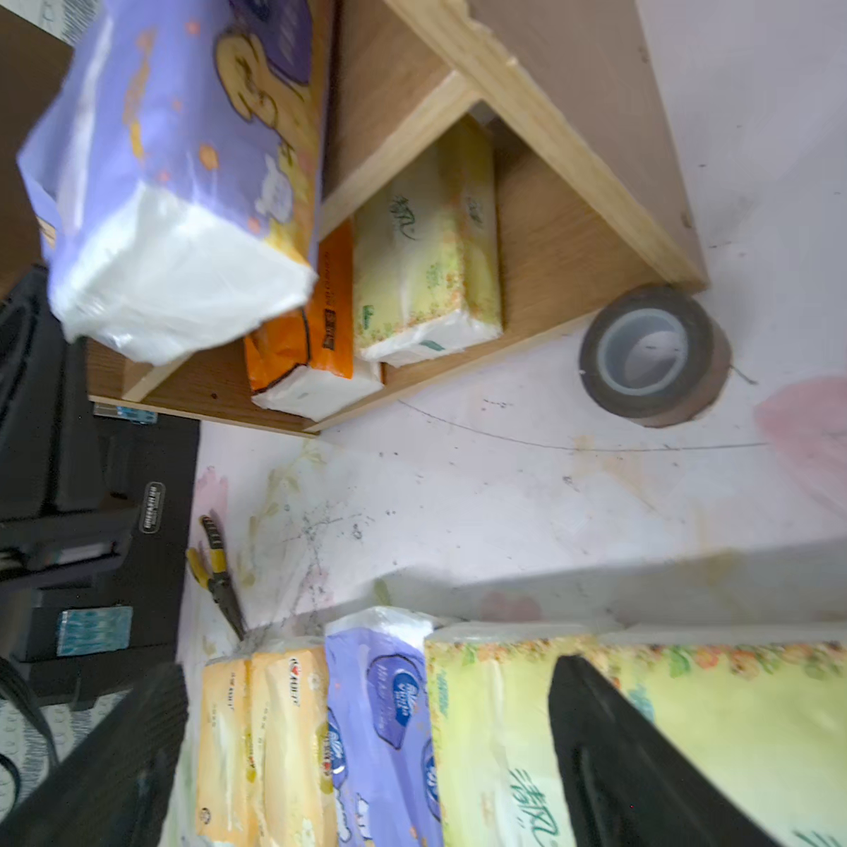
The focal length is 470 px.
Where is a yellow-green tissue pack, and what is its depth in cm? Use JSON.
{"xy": [428, 284], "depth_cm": 27.0}
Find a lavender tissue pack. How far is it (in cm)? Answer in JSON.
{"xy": [169, 160], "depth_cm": 11.0}
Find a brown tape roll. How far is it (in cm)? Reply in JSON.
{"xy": [654, 360], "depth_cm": 21.3}
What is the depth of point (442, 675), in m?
0.24
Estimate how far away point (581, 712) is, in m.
0.08
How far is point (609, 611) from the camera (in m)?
0.23
